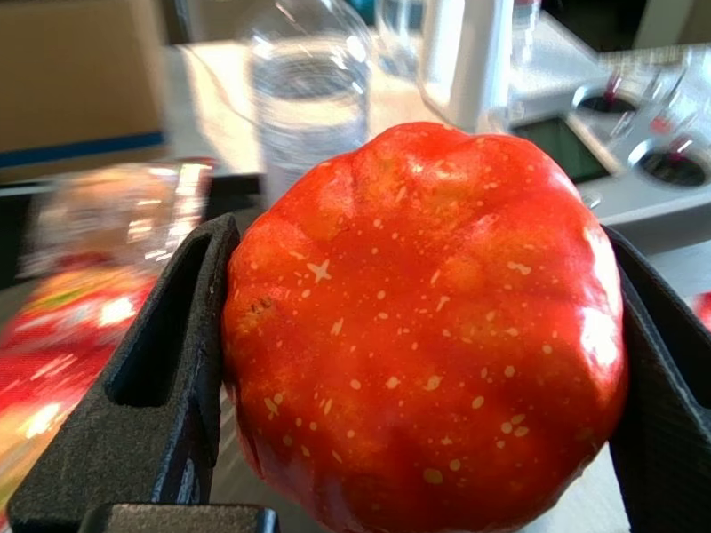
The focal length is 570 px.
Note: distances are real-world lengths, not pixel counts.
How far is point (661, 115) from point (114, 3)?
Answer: Approx. 43.7 cm
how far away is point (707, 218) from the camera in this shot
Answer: Approx. 40.4 cm
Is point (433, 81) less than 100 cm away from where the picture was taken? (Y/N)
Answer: Y
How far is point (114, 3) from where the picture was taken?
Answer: Approx. 42.5 cm
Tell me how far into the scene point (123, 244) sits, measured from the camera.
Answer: Approx. 35.2 cm
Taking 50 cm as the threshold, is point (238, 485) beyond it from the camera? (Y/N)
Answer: N
